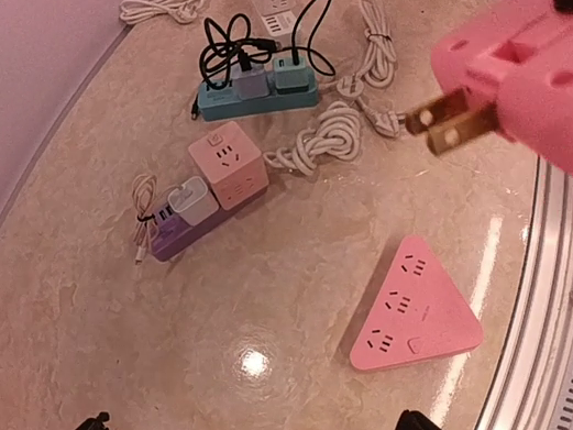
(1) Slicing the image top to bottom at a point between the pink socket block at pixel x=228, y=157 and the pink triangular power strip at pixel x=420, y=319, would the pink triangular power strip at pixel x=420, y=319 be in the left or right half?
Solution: right
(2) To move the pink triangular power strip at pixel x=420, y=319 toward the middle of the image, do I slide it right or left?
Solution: left
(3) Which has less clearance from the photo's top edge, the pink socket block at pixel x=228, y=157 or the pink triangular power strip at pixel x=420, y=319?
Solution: the pink socket block
